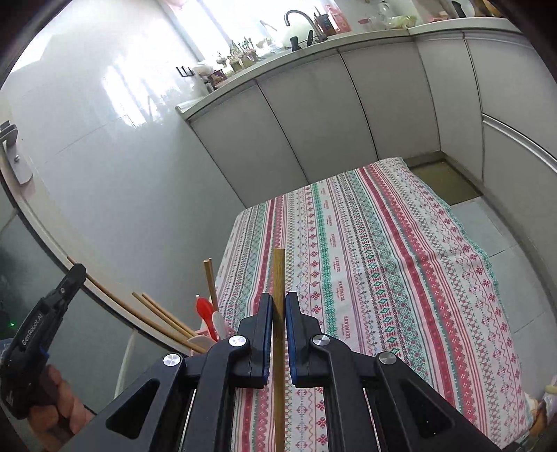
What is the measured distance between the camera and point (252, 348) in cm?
8.0

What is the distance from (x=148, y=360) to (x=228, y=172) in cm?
100.4

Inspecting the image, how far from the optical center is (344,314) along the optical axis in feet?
1.12

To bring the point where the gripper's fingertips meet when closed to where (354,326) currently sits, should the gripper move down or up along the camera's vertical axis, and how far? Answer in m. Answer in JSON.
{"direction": "down", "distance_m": 0.098}

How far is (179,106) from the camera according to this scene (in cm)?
84.2

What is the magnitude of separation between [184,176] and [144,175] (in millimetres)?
220

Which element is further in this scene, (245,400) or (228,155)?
(228,155)

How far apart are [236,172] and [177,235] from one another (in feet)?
1.81

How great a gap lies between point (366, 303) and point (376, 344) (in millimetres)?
78

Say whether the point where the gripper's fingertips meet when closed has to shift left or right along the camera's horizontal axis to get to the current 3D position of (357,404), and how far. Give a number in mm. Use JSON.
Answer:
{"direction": "right", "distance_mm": 21}

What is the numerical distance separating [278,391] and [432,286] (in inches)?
12.43

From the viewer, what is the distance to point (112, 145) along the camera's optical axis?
49.3cm

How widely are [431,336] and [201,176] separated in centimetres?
103.4

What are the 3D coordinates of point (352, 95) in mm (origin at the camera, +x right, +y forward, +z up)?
(334, 771, 688)

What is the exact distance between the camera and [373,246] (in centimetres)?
41.4

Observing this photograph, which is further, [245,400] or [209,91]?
[209,91]

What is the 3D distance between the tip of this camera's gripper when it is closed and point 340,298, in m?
0.27

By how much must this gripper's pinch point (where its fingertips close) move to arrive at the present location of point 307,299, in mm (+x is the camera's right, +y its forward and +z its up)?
(52, 268, -67)

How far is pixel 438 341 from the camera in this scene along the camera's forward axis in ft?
0.75

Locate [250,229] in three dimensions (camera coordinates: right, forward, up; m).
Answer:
(-0.093, 0.669, 0.048)

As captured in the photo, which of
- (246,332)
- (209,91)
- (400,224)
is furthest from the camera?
(209,91)

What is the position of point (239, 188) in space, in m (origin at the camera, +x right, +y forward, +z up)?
(-0.233, 1.189, 0.323)

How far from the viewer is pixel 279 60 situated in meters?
0.68

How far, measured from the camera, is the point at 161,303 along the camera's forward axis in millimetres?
579

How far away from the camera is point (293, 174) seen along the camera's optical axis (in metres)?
1.10

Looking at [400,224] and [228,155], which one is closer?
[400,224]

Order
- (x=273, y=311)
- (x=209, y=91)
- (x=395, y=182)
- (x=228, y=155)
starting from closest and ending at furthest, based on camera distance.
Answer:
(x=273, y=311) → (x=395, y=182) → (x=228, y=155) → (x=209, y=91)
